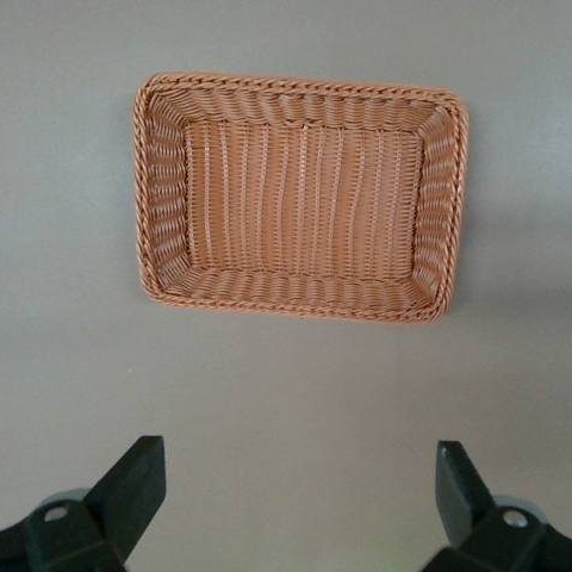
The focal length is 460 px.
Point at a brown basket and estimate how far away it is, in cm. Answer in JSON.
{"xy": [300, 197], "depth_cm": 54.5}
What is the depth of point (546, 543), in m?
0.100
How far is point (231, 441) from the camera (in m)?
0.619
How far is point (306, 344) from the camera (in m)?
0.587
